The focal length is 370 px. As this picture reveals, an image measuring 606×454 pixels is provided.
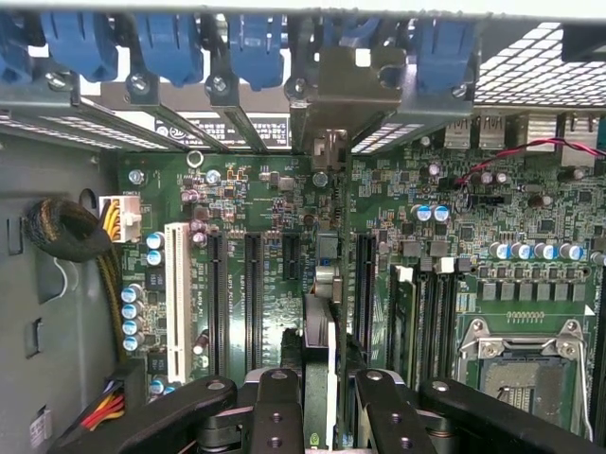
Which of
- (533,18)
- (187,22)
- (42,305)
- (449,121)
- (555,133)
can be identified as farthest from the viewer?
(555,133)

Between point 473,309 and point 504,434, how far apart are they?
14.1 centimetres

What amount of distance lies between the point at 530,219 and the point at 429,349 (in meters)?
0.093

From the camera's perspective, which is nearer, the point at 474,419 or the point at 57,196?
the point at 474,419

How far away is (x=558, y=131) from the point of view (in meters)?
0.178

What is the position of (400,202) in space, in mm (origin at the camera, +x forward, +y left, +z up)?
(207, -54, 16)

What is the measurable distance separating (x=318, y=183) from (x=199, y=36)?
12.4cm

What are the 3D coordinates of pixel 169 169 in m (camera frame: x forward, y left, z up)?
(0.202, 0.072, 0.034)

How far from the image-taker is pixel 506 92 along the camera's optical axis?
0.148 metres

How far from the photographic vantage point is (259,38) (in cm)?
7.9

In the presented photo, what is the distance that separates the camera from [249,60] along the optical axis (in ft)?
0.269

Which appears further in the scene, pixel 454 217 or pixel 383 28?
pixel 454 217

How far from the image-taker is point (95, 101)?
0.328 feet

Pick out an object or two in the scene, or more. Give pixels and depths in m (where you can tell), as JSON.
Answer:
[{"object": "gpu", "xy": [320, 327]}, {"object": "motherboard", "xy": [531, 217], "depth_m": 0.209}, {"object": "processor socket", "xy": [522, 370], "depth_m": 0.215}]

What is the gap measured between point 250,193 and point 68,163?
0.285ft

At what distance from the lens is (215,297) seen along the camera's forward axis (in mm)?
208

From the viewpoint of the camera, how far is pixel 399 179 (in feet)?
0.674

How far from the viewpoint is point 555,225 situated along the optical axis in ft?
0.688
